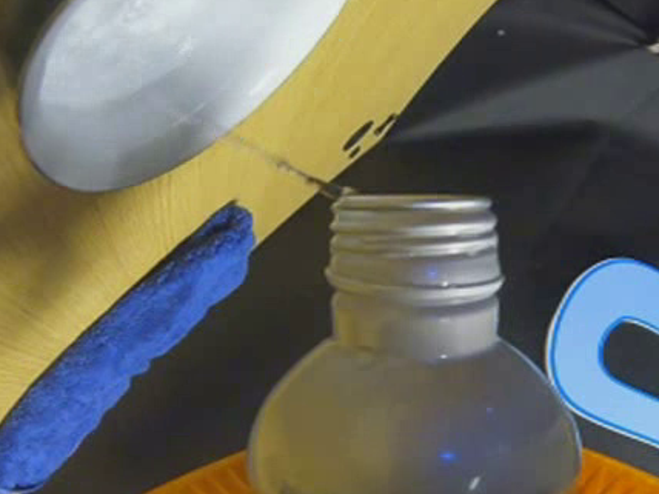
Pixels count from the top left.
How far back from the lens is pixel <535, 293>, in centimeters? Return JSON.
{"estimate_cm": 59.2}

camera to pixel <530, 436> distance pls
In centimeters, please. Return JSON.
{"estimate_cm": 7.2}

how far is it pixel <535, 293> to pixel <234, 394>
In centimeters, please. Return JSON.
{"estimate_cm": 39.7}

Which sits in front relative to the camera, pixel <17, 290> or pixel <287, 350>? Return JSON.
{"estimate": "pixel <17, 290>"}

Work out how far pixel <59, 379> is from the camera's viewpoint. In centimeters, please. Return JSON.
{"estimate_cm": 27.1}

What's the z-distance of pixel <234, 394> from the camera, in centimeters? Return JSON.
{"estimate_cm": 49.8}

